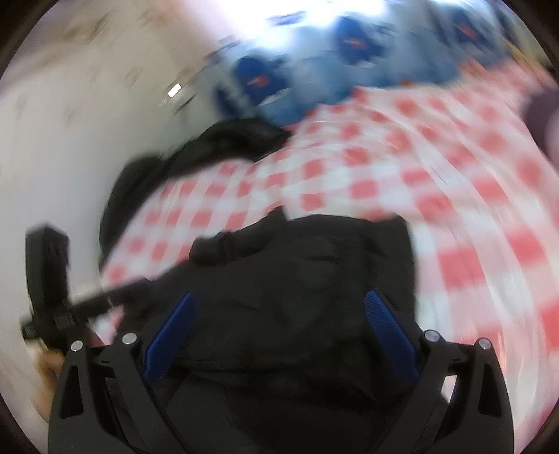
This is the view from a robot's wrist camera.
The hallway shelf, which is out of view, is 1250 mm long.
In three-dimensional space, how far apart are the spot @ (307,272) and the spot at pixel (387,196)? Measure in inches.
7
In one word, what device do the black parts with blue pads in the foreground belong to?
Gripper
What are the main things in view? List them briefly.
Robot gripper, crumpled black cloth, red-and-white checked fabric, blue patterned fabric
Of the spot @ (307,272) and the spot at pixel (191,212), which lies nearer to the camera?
spot @ (307,272)
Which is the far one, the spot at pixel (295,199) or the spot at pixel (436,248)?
spot at pixel (295,199)
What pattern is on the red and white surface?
Checks
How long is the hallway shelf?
1250 mm
